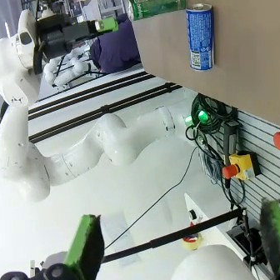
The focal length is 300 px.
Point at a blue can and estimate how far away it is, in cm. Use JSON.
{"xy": [200, 38], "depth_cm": 58.0}
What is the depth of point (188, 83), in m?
0.820
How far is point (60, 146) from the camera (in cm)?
163.3
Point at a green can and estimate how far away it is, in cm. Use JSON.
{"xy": [158, 5], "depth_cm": 63.5}
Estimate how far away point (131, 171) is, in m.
1.813
